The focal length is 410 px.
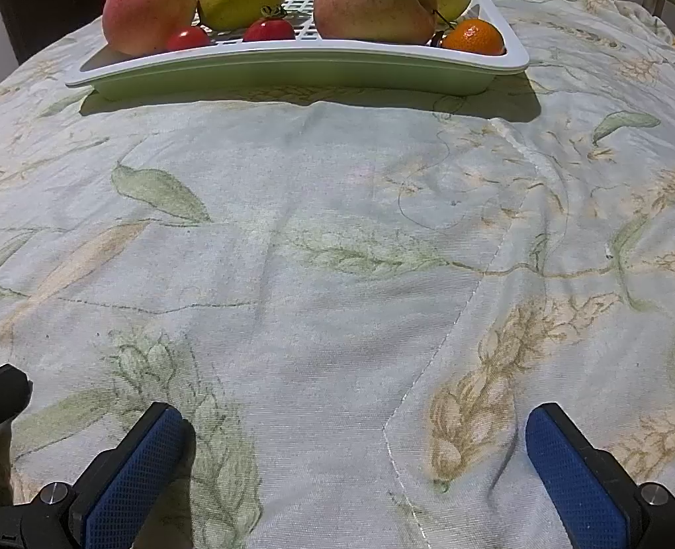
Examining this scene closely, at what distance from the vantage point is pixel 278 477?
3.77 inches

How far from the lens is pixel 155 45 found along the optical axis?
24.5 centimetres

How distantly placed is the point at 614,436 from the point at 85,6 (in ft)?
7.63

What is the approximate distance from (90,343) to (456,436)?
0.12 metres

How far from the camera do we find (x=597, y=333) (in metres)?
0.12

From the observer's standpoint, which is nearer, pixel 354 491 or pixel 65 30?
pixel 354 491

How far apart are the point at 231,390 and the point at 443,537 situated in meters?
0.07

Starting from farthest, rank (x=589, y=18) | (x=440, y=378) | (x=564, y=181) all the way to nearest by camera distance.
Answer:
(x=589, y=18) → (x=564, y=181) → (x=440, y=378)

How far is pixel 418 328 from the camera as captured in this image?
4.90 inches

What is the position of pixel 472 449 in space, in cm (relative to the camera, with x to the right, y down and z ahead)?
(3.6, 4.6, 9.7)

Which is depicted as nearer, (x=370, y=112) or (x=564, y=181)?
(x=564, y=181)

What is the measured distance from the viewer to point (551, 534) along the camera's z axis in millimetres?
75

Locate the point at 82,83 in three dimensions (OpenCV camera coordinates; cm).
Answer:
(-17.3, -13.0, 21.4)

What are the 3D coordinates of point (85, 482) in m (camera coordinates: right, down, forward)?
(-0.054, 0.043, 0.065)

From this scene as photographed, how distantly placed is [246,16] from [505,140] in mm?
222

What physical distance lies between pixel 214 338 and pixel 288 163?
8.9 cm

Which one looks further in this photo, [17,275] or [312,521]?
[17,275]

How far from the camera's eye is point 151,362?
0.12 metres

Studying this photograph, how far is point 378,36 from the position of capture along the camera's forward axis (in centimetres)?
19.4

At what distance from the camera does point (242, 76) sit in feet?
0.72

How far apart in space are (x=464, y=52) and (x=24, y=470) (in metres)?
0.27

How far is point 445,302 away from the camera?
130mm

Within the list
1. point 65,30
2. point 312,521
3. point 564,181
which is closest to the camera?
point 312,521
